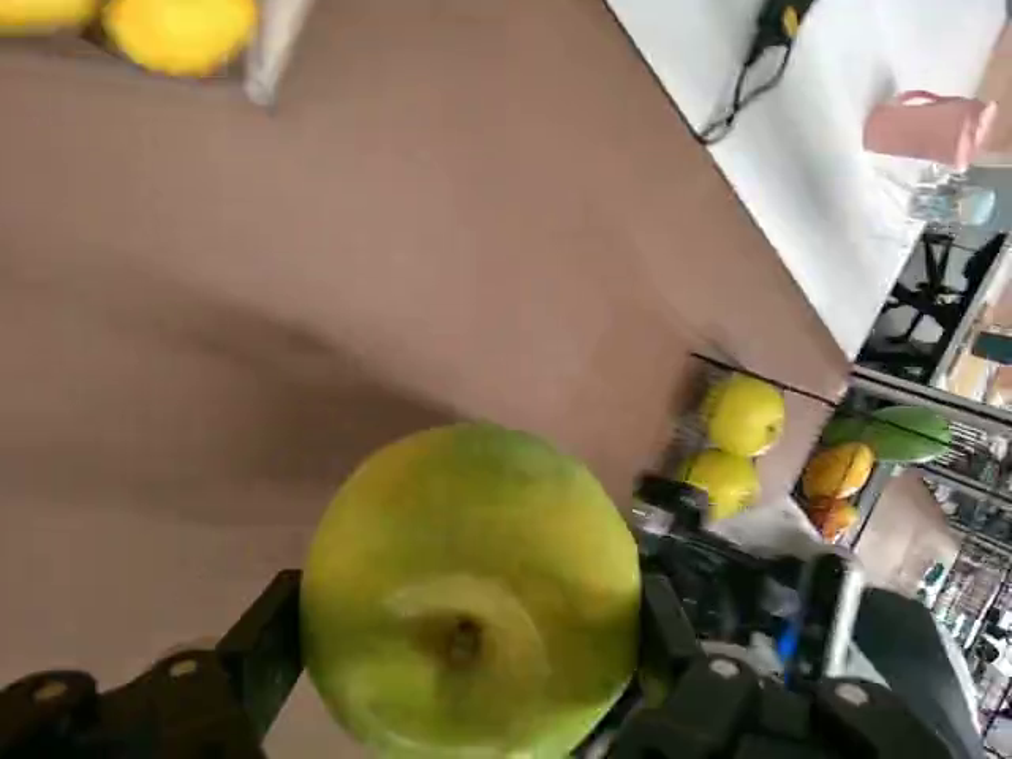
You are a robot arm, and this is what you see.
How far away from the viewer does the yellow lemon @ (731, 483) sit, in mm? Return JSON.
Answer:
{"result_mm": 828}
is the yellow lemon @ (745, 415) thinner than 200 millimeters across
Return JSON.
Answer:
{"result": true}
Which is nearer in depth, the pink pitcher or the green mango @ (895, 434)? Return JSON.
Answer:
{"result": "green mango"}
